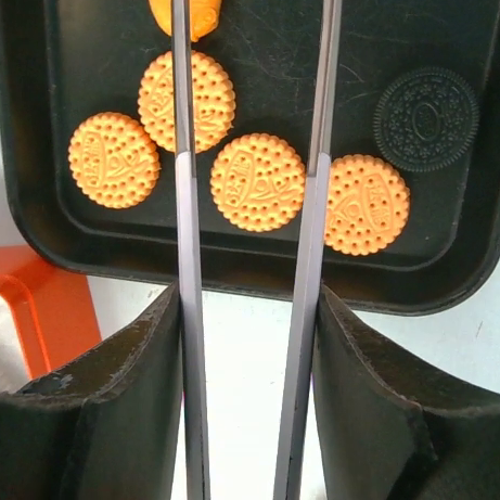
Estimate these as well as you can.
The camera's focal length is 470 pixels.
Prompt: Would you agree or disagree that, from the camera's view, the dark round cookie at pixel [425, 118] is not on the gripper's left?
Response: Agree

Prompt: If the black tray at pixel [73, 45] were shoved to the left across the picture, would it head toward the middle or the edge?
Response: The edge

